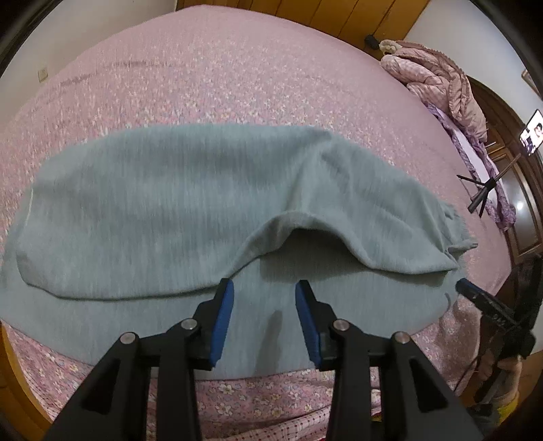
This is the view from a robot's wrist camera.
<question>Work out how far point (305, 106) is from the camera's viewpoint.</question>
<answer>about 220 millimetres</answer>
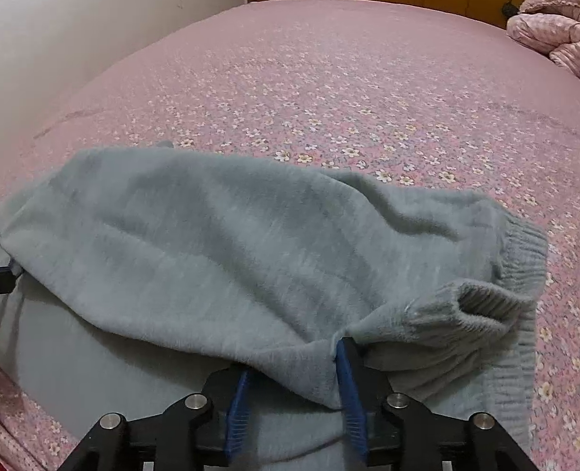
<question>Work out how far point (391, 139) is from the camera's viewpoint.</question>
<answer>about 237 millimetres</answer>
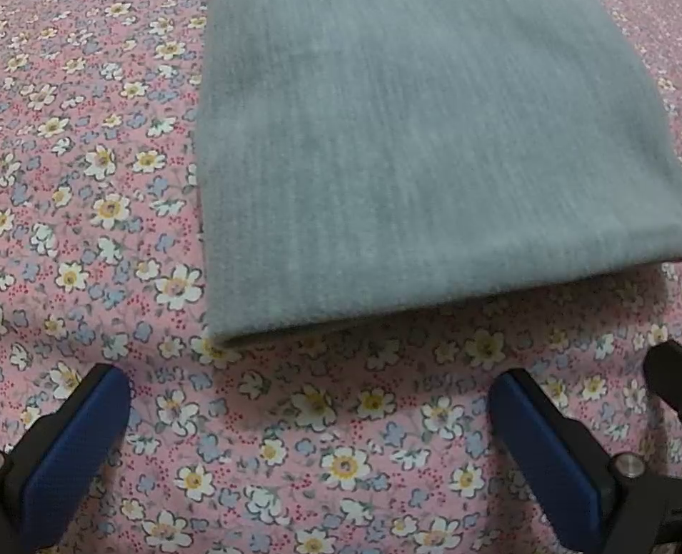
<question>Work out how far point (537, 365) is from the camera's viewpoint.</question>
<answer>about 111 millimetres</answer>
